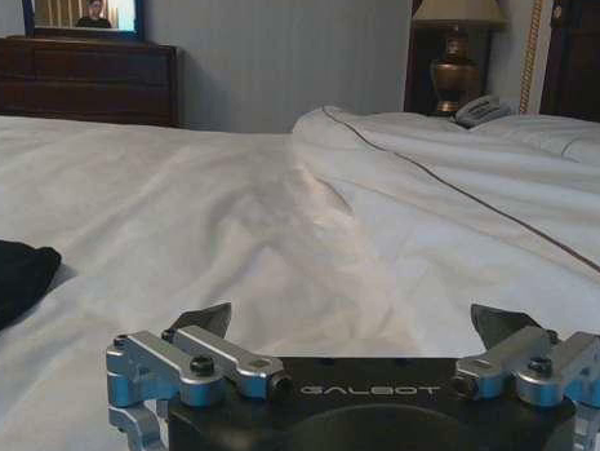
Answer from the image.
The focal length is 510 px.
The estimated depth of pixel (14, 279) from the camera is 19.2 inches.
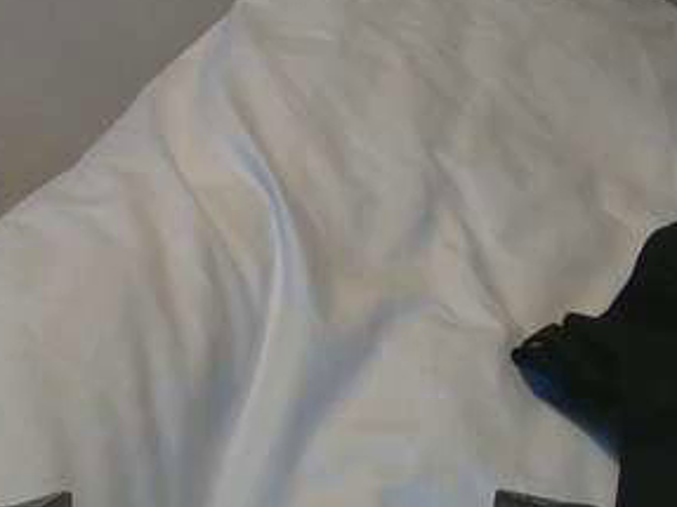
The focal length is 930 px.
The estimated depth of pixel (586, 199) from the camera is 29.6 inches.
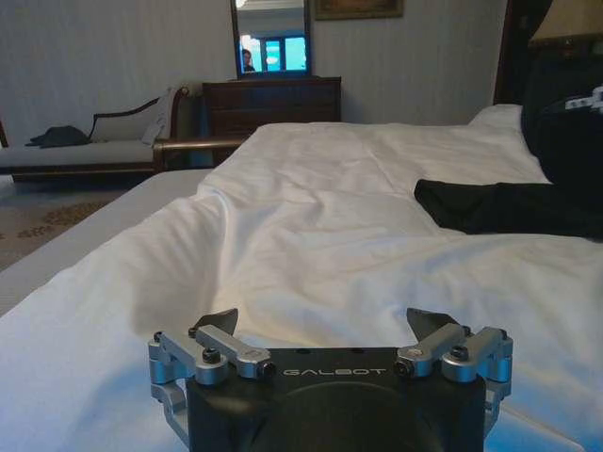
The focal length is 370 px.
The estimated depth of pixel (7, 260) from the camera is 78.9 inches.
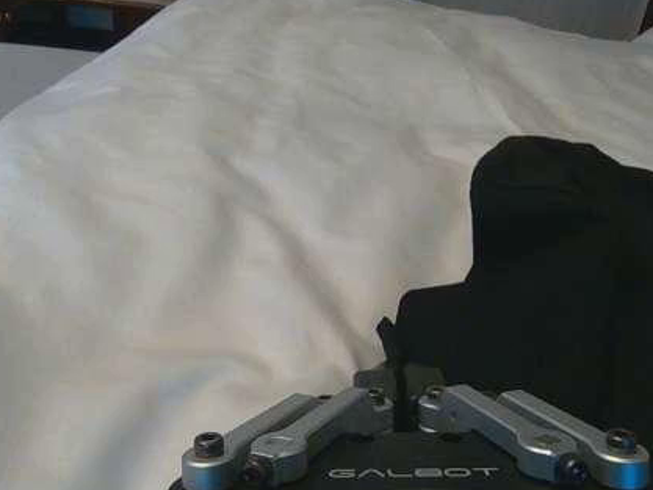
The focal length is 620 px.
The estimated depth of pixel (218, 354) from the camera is 9.4 inches.
